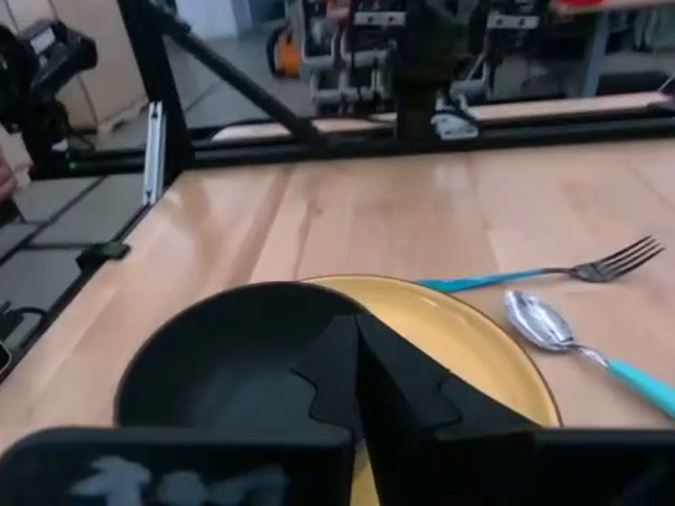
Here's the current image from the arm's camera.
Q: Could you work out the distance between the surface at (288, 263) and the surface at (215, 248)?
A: About 10 centimeters
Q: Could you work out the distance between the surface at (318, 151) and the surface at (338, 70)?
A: About 171 centimeters
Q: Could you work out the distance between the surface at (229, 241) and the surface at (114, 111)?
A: About 342 centimeters
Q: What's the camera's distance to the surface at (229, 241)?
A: About 51 centimeters
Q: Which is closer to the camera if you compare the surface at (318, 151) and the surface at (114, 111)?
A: The surface at (318, 151)
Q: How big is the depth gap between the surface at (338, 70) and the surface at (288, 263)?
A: About 175 centimeters
